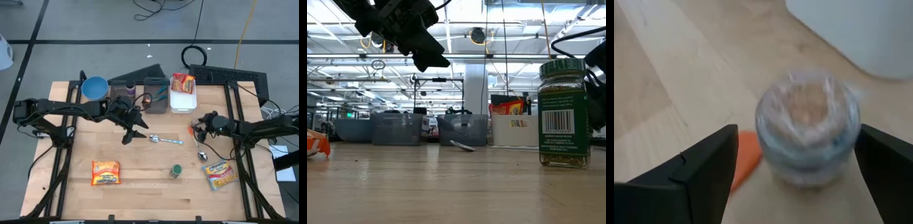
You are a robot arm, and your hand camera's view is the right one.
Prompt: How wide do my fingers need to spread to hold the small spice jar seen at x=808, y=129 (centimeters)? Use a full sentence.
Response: The physical width of the small spice jar seen at x=808, y=129 comes out to 3.8 centimeters.

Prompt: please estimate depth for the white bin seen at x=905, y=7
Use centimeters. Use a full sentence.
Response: The white bin seen at x=905, y=7 lies at roughly 10.4 centimeters from the camera.

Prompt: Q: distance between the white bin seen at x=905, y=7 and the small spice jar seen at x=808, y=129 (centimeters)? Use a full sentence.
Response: Measured point to point, the white bin seen at x=905, y=7 and the small spice jar seen at x=808, y=129 are 7.1 centimeters apart.

